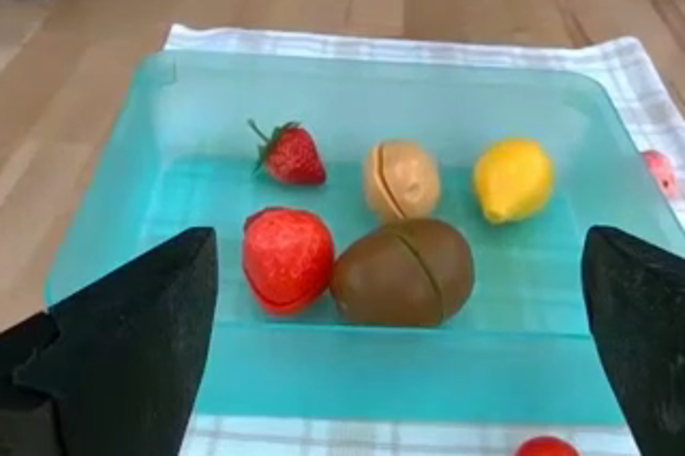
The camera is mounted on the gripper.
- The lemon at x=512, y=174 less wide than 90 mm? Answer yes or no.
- yes
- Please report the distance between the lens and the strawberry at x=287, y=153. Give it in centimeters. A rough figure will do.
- 39 cm
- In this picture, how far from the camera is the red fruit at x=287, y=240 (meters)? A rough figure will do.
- 0.31 m
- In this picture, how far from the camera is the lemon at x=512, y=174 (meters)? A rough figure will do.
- 0.37 m
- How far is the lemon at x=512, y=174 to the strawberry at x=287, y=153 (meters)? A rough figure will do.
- 0.12 m
